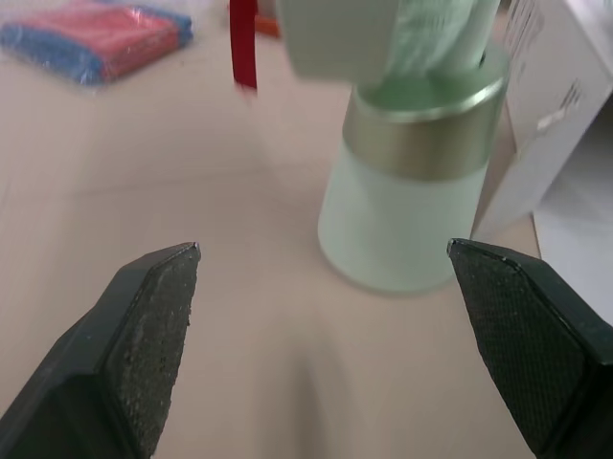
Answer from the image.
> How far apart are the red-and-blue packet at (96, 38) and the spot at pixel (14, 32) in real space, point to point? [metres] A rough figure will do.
0.09 metres
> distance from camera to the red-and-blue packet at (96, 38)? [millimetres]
345 millimetres
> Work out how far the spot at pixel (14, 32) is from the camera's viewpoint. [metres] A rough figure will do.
0.36 metres
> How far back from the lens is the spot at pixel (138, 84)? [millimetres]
342 millimetres
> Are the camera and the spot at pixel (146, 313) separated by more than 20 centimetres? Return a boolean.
false
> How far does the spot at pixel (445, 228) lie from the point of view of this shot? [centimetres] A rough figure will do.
16 centimetres
